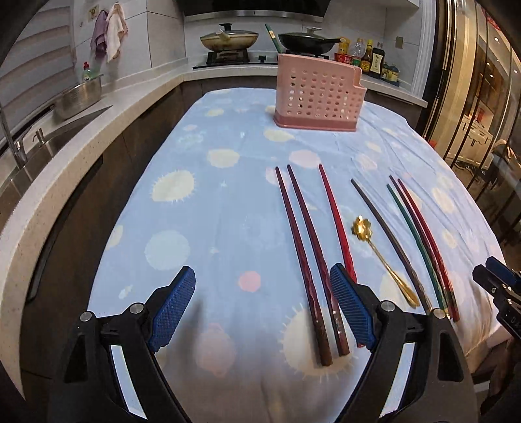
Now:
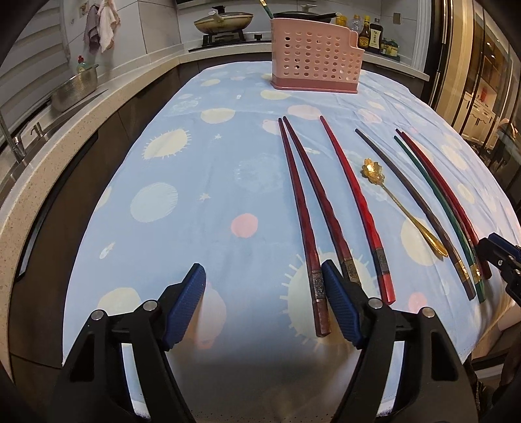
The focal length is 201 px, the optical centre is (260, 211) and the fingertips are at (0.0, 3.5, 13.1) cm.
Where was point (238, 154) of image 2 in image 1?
[243, 207]
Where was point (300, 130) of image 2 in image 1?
[300, 182]
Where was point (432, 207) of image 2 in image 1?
[412, 259]
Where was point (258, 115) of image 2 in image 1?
[262, 162]
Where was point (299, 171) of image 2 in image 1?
[299, 226]
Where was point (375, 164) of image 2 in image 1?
[366, 221]
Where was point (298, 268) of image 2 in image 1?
[292, 317]
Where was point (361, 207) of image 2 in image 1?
[348, 265]
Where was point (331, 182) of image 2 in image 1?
[325, 239]
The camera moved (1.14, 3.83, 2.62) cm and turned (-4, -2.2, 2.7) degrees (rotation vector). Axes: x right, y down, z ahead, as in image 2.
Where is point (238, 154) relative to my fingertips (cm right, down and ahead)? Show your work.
Same point in image 1: (243, 207)
Lens distortion: small
Corrected for the turn = (243, 207) rotated by (4, 2.2, -2.7) degrees = (250, 194)
Disparity in y = 194 - 154 = 40 px
Pixels from centre = 194 - 211 = -17 px
Depth = (focal length * move down - pixels from centre * move ahead) / disparity = (201 * 3.83 - (-17) * 2.62) / 40 = (769.83 - (-44.54)) / 40 = 814.37 / 40 = 20.4 cm
Right of the camera ≈ -2.4 cm
Down from the camera ≈ -6.0 cm
From the fingertips = (right, down, depth) - fingertips = (-2.4, -6.0, 20.4) - (0.0, 3.5, 13.1) = (-2.4, -9.5, 7.3) cm
If I closed now, would that point be between the fingertips? no
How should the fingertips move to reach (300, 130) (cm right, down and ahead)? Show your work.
Same point in image 1: (300, 182)
Lens distortion: too large to triangulate
Depth by eye ≈ 22.1 cm
Right of the camera ≈ 4.7 cm
Down from the camera ≈ -9.5 cm
From the fingertips = (right, down, depth) - fingertips = (4.7, -9.5, 22.1) - (0.0, 3.5, 13.1) = (4.7, -13.0, 9.0) cm
If I closed now, would that point be between the fingertips? no
